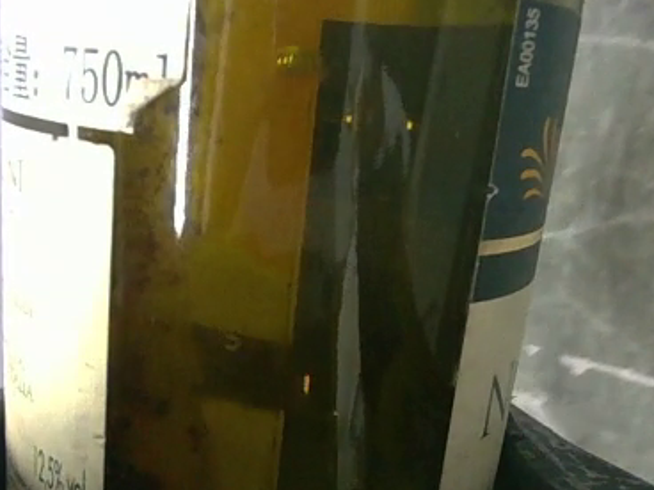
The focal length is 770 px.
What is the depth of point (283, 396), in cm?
8.1
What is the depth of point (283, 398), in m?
0.082
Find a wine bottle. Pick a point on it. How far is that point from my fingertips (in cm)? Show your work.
Where the fingertips would meet: pixel (257, 397), depth ≈ 14.9 cm
Wine bottle: pixel (288, 36), depth ≈ 7.2 cm
Ahead = object depth - fingertip depth = 7.2 - 14.9 = -7.7 cm
Right of the fingertips ≈ 0.6 cm
Down from the fingertips ≈ -4.3 cm
Straight-line distance = √(ahead² + right² + down²) = √((-7.7)² + 0.6² + (-4.3)²) = 8.8 cm
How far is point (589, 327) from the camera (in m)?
0.469
